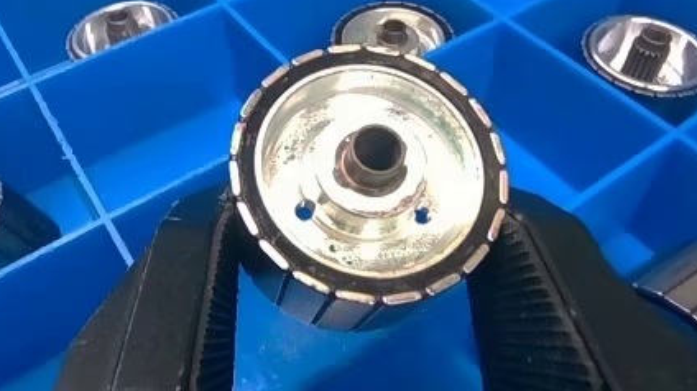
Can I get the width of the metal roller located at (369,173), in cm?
4 centimeters
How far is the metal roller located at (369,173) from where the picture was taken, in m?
0.08 meters
